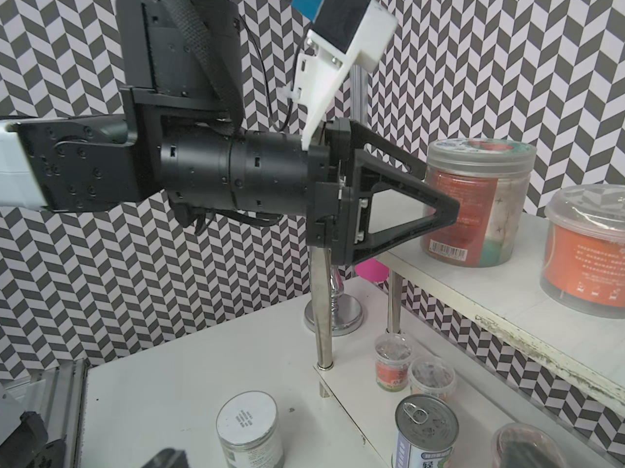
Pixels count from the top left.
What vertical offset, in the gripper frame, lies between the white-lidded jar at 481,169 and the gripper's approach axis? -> 1.7 in up
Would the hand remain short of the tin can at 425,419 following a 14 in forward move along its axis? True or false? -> false
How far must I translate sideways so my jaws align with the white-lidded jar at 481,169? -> 4.4 in to the right
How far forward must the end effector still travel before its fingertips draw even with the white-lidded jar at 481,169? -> 7.4 in
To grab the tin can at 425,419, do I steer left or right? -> right
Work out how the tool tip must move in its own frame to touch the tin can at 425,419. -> 4.6 in to the right, 9.4 in down, 8.5 in forward
